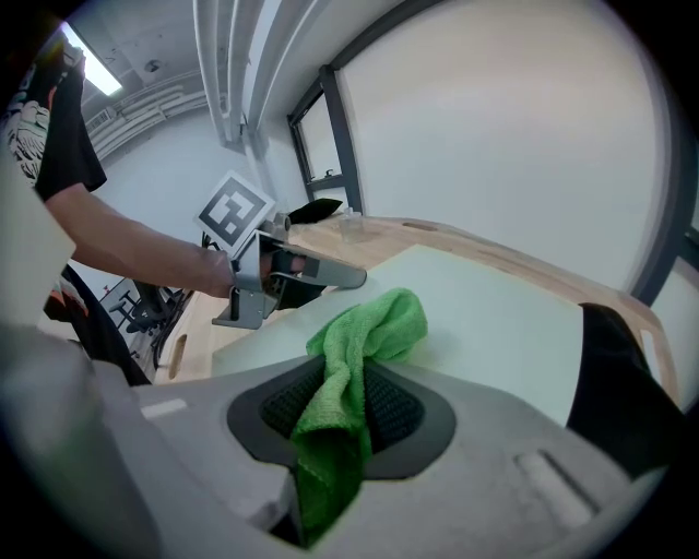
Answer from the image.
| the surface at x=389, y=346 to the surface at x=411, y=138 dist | 99 cm |
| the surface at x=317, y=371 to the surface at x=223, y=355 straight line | 12 cm |
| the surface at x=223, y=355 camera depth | 14 cm |
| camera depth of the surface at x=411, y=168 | 77 cm |
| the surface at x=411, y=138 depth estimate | 67 cm |
